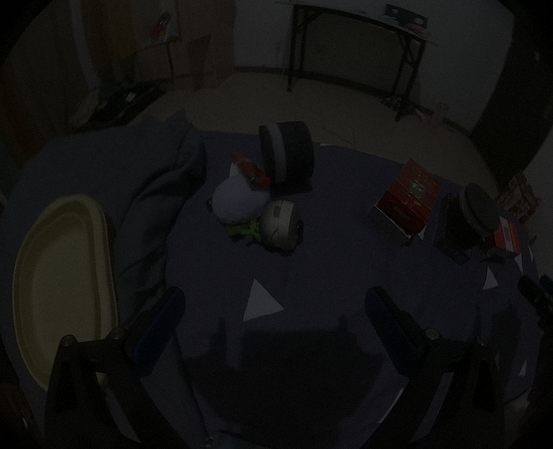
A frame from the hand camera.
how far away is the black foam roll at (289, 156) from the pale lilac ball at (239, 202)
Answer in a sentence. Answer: Going straight from the pale lilac ball at (239, 202) to the black foam roll at (289, 156) covers 6.8 centimeters.
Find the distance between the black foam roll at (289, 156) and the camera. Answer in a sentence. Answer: The camera depth at the black foam roll at (289, 156) is 20.2 centimeters.
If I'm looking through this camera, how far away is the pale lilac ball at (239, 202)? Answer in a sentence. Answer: The depth of the pale lilac ball at (239, 202) is 20.8 centimeters.
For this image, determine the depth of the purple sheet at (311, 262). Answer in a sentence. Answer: The camera is separated from the purple sheet at (311, 262) by 20.5 centimeters.
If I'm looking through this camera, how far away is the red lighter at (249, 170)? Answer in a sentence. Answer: The red lighter at (249, 170) has a depth from the camera of 22.2 centimeters.
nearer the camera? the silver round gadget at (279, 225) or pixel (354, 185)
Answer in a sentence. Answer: Checking the silver round gadget at (279, 225) against pixel (354, 185), the one with less depth is the silver round gadget at (279, 225).
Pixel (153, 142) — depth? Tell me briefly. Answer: The camera sees pixel (153, 142) at a depth of 21.7 centimeters.
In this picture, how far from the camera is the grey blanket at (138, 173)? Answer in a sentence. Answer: Along the camera's viewing axis, the grey blanket at (138, 173) is 20.1 centimeters out.
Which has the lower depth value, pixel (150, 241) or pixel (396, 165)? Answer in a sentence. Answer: Comparing how far pixel (150, 241) and pixel (396, 165) are from the camera, the nearer is pixel (150, 241).
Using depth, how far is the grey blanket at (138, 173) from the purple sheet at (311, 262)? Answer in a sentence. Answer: The Euclidean distance from the grey blanket at (138, 173) to the purple sheet at (311, 262) measures 21.5 centimeters.
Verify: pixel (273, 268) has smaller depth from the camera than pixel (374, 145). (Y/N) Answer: Y
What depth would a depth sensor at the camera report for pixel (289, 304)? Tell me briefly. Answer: From the lens, pixel (289, 304) is about 18.8 centimeters away.
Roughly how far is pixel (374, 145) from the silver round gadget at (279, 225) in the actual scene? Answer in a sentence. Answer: Measured point to point, pixel (374, 145) and the silver round gadget at (279, 225) are 115.9 centimeters apart.
